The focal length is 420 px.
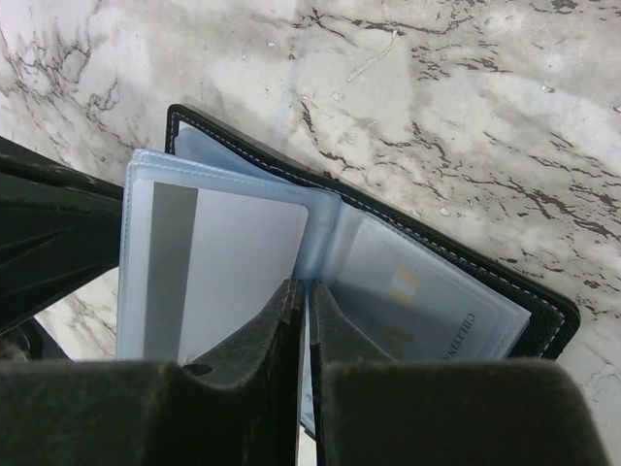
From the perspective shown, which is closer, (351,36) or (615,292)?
(615,292)

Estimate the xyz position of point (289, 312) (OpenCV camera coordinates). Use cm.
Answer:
(-0.5, 2.1, 11.1)

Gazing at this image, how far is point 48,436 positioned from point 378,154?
0.369 ft

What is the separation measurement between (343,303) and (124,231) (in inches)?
2.92

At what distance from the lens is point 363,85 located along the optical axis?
12.6cm

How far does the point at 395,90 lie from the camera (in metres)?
0.12

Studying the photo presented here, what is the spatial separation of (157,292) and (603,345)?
0.13 meters

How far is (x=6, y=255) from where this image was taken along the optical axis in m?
0.14

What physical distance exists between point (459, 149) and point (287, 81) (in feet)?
0.20

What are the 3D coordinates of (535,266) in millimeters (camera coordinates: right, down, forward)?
(60, 9, 110)

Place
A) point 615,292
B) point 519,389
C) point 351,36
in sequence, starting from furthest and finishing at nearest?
point 351,36 > point 615,292 > point 519,389

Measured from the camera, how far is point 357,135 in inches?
5.18

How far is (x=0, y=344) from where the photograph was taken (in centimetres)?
37.5

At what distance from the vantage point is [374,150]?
0.13 m

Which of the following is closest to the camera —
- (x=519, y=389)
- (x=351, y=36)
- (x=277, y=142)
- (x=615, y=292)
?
(x=519, y=389)

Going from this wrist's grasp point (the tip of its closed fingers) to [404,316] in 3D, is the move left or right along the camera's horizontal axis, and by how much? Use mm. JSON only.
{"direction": "right", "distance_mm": 30}

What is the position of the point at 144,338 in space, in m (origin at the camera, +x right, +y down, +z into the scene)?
(-0.058, 0.036, 0.146)

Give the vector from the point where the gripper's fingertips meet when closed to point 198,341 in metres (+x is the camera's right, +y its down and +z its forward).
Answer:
(-0.039, 0.019, 0.004)

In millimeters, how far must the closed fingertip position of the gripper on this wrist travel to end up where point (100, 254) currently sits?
80

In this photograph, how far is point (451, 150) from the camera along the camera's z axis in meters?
0.12

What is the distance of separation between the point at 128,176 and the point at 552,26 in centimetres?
11.8

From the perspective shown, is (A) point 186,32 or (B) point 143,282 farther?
(A) point 186,32

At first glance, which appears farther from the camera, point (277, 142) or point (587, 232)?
point (277, 142)

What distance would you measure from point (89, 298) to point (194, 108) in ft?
0.54

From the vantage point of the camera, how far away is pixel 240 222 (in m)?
0.14

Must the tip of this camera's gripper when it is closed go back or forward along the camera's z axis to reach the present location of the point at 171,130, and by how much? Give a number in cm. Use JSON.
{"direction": "forward", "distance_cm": 2.5}

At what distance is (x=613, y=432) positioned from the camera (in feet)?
0.35
